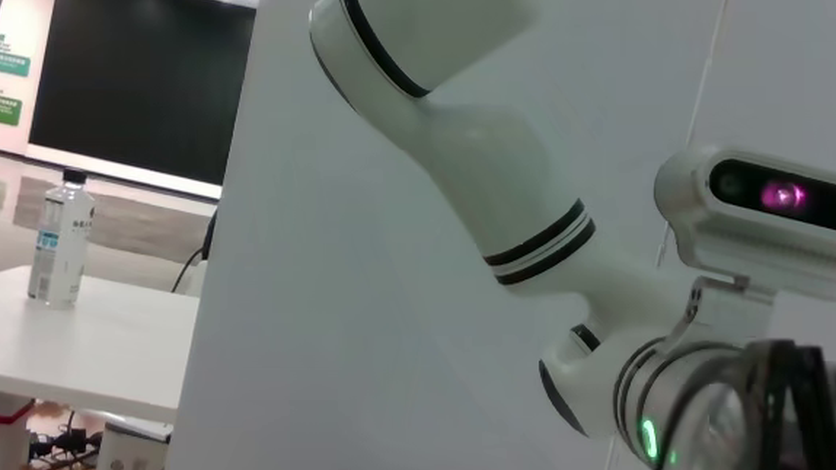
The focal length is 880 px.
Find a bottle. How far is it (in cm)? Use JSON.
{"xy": [66, 224], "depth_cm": 101.3}
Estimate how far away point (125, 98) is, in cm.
369.6
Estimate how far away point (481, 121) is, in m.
0.411
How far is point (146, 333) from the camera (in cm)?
99.6
